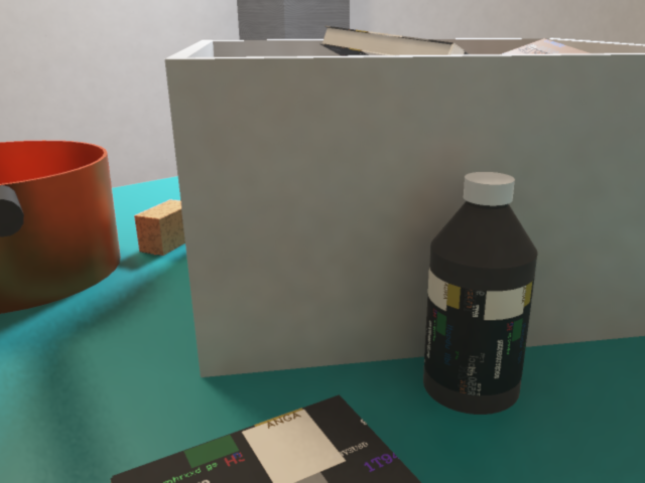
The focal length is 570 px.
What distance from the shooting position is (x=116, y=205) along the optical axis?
80.8 cm

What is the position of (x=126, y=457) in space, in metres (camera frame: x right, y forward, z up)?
(-0.116, 0.346, -0.128)

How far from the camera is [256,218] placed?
38.2 cm

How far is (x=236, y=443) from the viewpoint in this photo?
1.024ft

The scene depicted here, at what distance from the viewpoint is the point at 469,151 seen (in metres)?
0.382

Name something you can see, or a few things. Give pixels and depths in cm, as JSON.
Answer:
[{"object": "box", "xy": [160, 228], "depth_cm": 62.4}, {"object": "pot", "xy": [47, 240], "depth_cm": 51.9}, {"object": "bottle", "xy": [479, 301], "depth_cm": 34.2}]

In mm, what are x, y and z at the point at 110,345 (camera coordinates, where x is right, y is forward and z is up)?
(-168, 464, -83)

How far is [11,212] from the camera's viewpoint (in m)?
0.341

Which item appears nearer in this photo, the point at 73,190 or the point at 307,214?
the point at 307,214

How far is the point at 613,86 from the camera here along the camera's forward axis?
0.377 m

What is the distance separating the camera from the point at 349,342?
0.424 meters

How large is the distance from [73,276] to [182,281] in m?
0.098

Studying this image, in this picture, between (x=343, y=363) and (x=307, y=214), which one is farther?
(x=343, y=363)

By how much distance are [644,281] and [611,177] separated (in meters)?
0.096

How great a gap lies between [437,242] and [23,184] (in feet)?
1.151

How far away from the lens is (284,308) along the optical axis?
16.06 inches

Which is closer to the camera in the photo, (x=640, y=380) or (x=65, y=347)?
(x=640, y=380)

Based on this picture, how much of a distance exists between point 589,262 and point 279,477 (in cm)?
28.1
